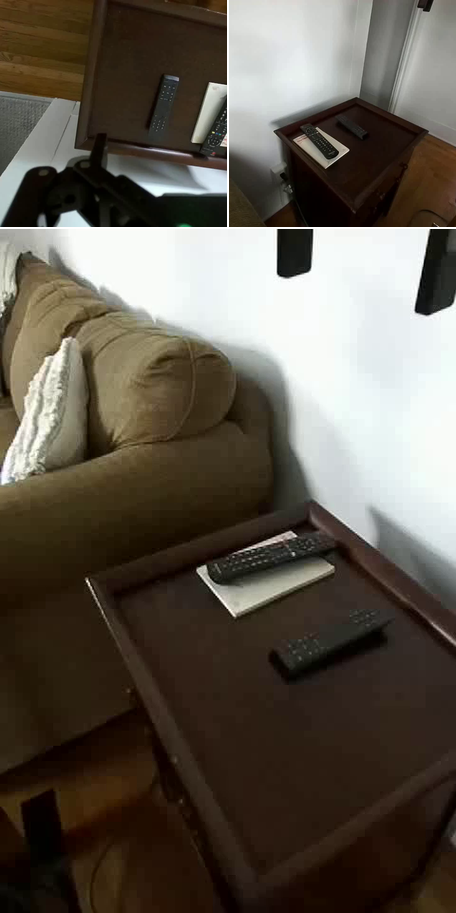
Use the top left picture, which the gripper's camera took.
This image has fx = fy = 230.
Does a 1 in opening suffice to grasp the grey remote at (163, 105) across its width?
no
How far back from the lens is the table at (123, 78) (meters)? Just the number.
0.618
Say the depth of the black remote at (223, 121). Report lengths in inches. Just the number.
25.6
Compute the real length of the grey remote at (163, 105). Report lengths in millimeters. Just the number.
189
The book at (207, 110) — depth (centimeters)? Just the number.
66.2
